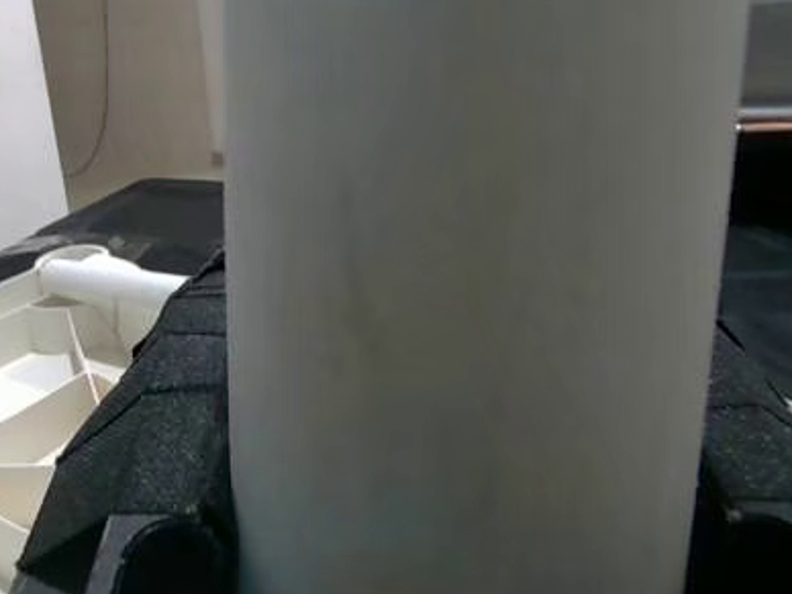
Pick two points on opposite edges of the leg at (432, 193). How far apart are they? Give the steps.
Actual size ~ 3.6 cm
Opposite edges: (225, 193), (727, 193)
Apparent size = 727 - 225 = 502 px
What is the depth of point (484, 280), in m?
0.052
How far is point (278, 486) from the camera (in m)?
0.057
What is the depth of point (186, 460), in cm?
6.1
